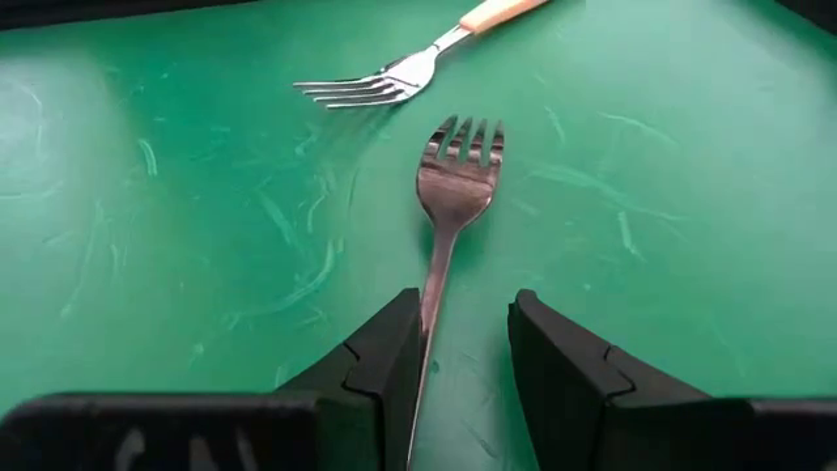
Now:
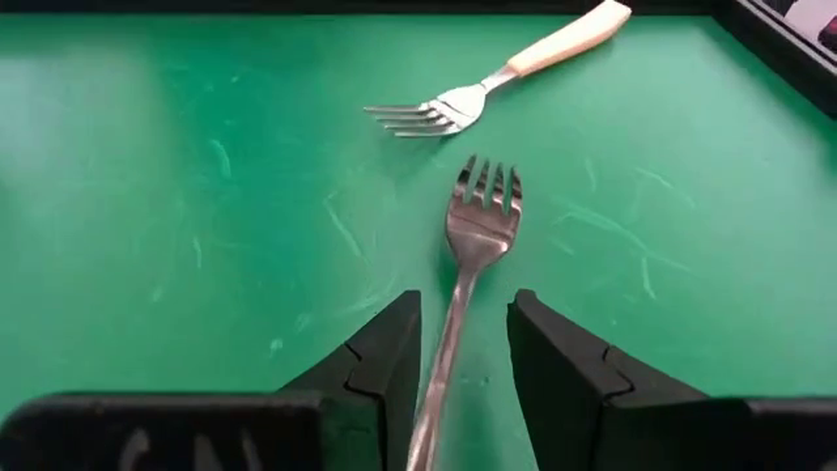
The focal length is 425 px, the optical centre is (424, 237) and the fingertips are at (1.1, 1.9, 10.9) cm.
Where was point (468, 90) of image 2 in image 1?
[416, 56]
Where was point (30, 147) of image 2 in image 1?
out of view
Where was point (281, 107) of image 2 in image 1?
[212, 93]
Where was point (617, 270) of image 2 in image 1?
[592, 229]
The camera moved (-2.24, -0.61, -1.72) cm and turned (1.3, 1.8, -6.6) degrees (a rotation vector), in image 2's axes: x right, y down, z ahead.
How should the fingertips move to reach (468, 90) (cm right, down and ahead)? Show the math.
Match in image 1: (416, 56)
Lens distortion: small
With the camera's turn undone = (416, 56) rotated by (-1.3, -1.8, 6.6) degrees = (423, 67)
Disparity in x = 423 − 468 = -45 px
Pixels from centre = 423 − 424 = -1 px
Depth = (focal length × move right − pixels from centre × move ahead) / disparity = (425 × (-2.24) − (-1) × (-1.72)) / (-45) = (-952 − 1.72) / (-45) = -953.72 / (-45) = 21.2 cm
Right of the camera = (x − centre x) × depth / focal length = (468 − 424) × 21.2 / 425 = 2.2 cm
Down from the camera = (y − centre y) × depth / focal length = (90 − 237) × 21.2 / 425 = -7.3 cm
From the fingertips = (right, down, depth) − fingertips = (2.2, -7.3, 21.2) − (1.1, 1.9, 10.9) = (1.1, -9.2, 10.3) cm
Between the fingers? no
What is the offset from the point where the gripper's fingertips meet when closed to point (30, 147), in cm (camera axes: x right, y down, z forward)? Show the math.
Match in image 1: out of view, so can't triangulate
Depth ≈ 16.8 cm
Right of the camera ≈ -15.8 cm
Down from the camera ≈ -3.6 cm
From the fingertips = (right, down, depth) − fingertips = (-15.8, -3.6, 16.8) − (1.1, 1.9, 10.9) = (-16.9, -5.5, 5.9) cm
Between the fingers? no
